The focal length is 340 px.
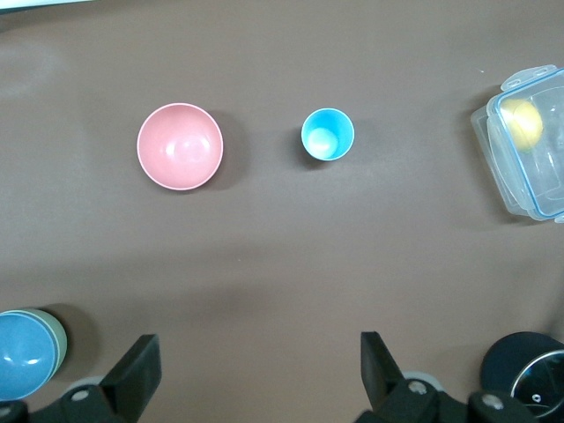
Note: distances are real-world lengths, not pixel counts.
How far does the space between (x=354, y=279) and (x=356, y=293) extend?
0.081 feet

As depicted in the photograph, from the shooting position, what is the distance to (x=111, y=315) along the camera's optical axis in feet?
1.94

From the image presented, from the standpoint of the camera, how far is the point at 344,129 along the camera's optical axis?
53.3 centimetres

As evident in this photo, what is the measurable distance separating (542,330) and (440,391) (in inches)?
25.11

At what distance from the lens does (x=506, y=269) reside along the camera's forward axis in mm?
578

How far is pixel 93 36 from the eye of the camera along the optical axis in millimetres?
570

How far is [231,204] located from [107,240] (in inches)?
8.79

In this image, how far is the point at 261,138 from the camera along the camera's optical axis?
0.57 metres

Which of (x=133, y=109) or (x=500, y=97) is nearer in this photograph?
(x=500, y=97)

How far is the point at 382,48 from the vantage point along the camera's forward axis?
1.852ft

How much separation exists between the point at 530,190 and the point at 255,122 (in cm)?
43.6

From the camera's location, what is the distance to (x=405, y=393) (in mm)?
101

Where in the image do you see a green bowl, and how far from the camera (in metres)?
[58,337], 0.552 metres

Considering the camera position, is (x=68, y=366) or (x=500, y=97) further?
(x=68, y=366)

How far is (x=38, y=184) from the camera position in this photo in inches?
22.93

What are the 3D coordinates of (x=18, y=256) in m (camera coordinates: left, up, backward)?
(0.463, -0.077, -0.588)

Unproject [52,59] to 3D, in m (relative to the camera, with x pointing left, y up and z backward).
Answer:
(0.393, 0.260, -0.573)
